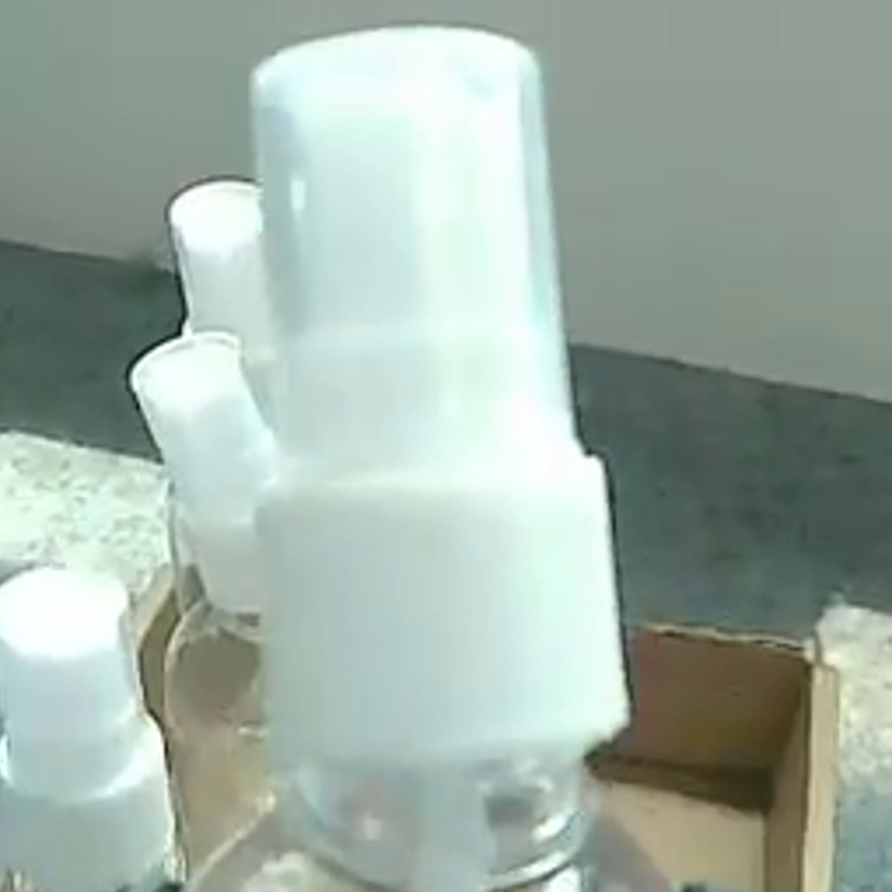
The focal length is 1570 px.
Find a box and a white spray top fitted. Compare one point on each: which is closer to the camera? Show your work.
Box: pixel (718, 774), depth ≈ 36.4 cm
White spray top fitted: pixel (432, 526), depth ≈ 9.5 cm
Depths: 9.5 < 36.4
Closer to the camera: white spray top fitted
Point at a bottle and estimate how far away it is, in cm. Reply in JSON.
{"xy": [432, 869], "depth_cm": 10.0}
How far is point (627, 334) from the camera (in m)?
0.497
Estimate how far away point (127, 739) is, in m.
0.203
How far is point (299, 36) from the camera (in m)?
0.465
